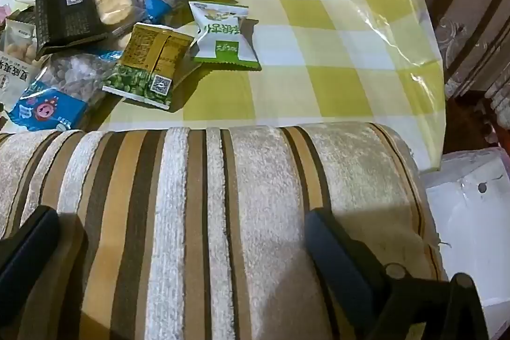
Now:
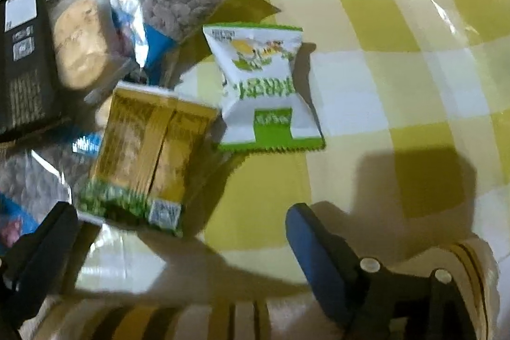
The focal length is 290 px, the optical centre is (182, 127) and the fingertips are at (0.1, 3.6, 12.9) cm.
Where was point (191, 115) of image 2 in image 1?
[180, 38]
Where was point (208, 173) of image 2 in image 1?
[187, 73]
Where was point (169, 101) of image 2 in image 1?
[167, 31]
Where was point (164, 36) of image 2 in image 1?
[165, 3]
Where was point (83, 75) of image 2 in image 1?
[115, 16]
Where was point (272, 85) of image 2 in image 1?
[226, 28]
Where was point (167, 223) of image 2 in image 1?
[162, 91]
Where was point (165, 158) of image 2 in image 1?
[164, 54]
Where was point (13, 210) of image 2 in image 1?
[51, 92]
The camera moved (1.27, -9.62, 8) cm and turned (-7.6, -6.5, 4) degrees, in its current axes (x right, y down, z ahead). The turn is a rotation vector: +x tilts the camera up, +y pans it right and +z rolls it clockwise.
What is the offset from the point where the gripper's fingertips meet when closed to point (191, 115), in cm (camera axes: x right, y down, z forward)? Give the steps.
Match in image 1: (180, 38)
Lens distortion: small
Corrected for the turn = (180, 38) rotated by (7.6, 6.5, -4) degrees = (206, -7)
Disparity in y = -7 − 115 = -122 px
Pixels from centre = -7 − 127 = -134 px
Depth = (focal length × move down − pixels from centre × move ahead) ÷ disparity = (290 × (-9.62) − (-134) × 8) ÷ (-122) = (-2789.8 − (-1072)) ÷ (-122) = -1717.8 ÷ (-122) = 14.1 cm
Right of the camera = (x − centre x) × depth ÷ focal length = (191 − 182) × 14.1 ÷ 290 = 0.4 cm
Down from the camera = (y − centre y) × depth ÷ focal length = (115 − 127) × 14.1 ÷ 290 = -0.6 cm
Offset = (right, down, depth) − fingertips = (0.4, -0.6, 14.1) − (0.1, 3.6, 12.9) = (0.3, -4.2, 1.2) cm
Between the fingers? no
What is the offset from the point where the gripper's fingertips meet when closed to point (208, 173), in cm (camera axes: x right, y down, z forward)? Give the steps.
Match in image 1: (187, 73)
Lens distortion: small
Corrected for the turn = (187, 73) rotated by (7.6, 6.5, -4) degrees = (216, 30)
Disparity in y = 30 − 173 = -143 px
Pixels from centre = 30 − 127 = -97 px
Depth = (focal length × move down − pixels from centre × move ahead) ÷ disparity = (290 × (-9.62) − (-97) × 8) ÷ (-143) = (-2789.8 − (-776)) ÷ (-143) = -2013.8 ÷ (-143) = 14.1 cm
Right of the camera = (x − centre x) × depth ÷ focal length = (208 − 182) × 14.1 ÷ 290 = 1.3 cm
Down from the camera = (y − centre y) × depth ÷ focal length = (173 − 127) × 14.1 ÷ 290 = 2.2 cm
Offset = (right, down, depth) − fingertips = (1.3, 2.2, 14.1) − (0.1, 3.6, 12.9) = (1.2, -1.4, 1.2) cm
Between the fingers? maybe
